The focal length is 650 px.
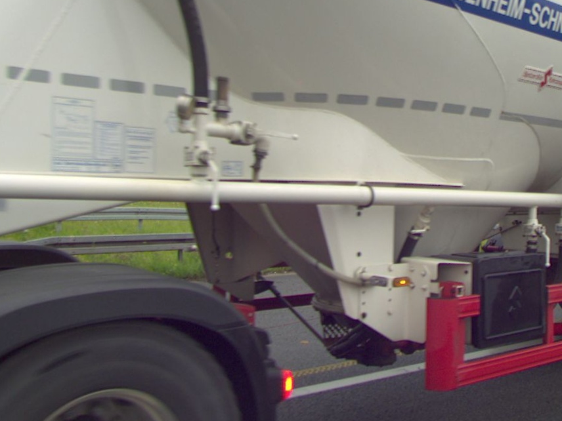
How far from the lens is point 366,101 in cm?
332

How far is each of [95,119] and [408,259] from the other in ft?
6.57

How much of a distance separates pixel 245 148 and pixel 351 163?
21.7 inches

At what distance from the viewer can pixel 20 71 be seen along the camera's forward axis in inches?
114

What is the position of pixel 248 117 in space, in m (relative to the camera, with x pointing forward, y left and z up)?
(3.00, 0.14, 0.41)

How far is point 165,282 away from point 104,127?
4.46ft

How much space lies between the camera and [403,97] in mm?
3271

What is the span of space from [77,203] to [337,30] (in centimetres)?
142

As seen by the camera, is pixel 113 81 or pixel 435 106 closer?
pixel 113 81

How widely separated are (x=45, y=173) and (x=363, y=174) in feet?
4.94

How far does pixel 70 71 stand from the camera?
282cm

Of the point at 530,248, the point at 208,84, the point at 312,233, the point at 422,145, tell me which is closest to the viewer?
the point at 208,84

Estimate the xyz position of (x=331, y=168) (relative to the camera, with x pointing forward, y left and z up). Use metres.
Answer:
(3.42, -0.27, 0.21)

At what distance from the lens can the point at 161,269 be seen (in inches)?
155

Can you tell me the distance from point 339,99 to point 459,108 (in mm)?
705

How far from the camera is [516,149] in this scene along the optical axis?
3866 millimetres

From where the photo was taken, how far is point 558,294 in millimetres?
7188

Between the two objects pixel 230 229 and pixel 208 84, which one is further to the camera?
pixel 230 229

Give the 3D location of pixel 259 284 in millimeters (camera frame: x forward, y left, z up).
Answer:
(4965, 151, -535)

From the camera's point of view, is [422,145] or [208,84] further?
[422,145]

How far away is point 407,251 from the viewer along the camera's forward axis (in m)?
3.61

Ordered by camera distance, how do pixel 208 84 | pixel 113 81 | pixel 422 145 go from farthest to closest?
pixel 422 145 > pixel 208 84 > pixel 113 81

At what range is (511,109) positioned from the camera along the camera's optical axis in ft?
11.9
